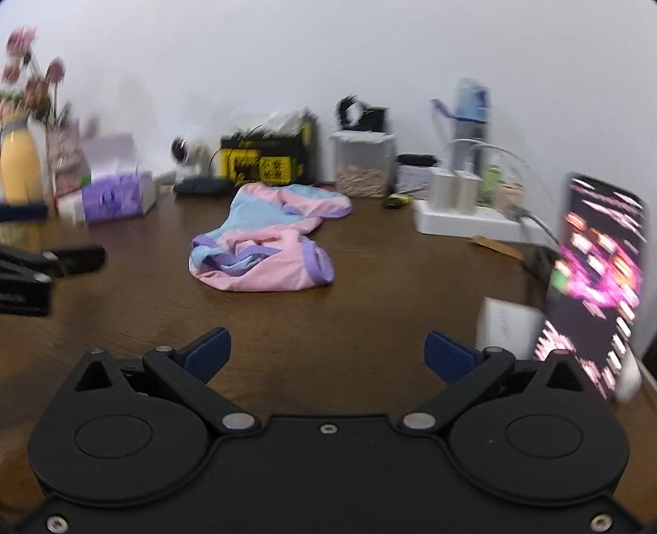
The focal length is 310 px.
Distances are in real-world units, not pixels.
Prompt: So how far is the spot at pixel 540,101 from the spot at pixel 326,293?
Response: 59.4 centimetres.

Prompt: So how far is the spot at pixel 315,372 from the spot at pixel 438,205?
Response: 29.9 centimetres.

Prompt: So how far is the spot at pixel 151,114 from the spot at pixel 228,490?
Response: 86.8 centimetres.

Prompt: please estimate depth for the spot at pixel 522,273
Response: 31.4 centimetres.

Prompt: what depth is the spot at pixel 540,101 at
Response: 46.0 centimetres.

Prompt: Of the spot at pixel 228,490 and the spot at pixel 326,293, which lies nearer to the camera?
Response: The spot at pixel 228,490.

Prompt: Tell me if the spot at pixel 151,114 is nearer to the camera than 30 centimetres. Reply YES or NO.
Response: NO.

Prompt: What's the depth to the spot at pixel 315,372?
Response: 19.5 centimetres.

